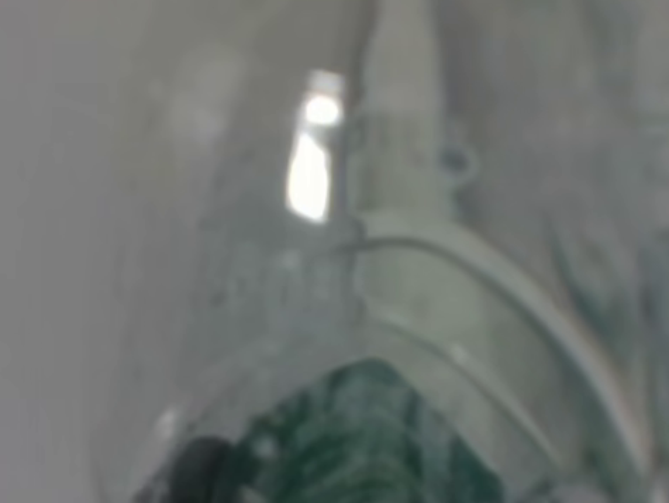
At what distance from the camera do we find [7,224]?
11.30 inches

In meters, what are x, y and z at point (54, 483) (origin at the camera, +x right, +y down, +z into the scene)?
(-0.102, 0.085, 0.317)

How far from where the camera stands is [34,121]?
0.900ft

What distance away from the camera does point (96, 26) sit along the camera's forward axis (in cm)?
26.6

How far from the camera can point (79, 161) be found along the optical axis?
0.920 feet

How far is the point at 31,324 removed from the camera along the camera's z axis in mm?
299

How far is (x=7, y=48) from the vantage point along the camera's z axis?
26.2 centimetres

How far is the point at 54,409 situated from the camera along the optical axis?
30.8cm

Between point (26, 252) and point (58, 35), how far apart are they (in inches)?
2.88

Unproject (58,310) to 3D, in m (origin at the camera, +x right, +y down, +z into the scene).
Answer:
(-0.094, 0.020, 0.296)

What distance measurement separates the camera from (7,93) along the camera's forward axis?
26.8cm

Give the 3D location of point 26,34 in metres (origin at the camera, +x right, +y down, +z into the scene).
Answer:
(-0.091, -0.064, 0.262)

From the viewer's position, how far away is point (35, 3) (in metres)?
0.258
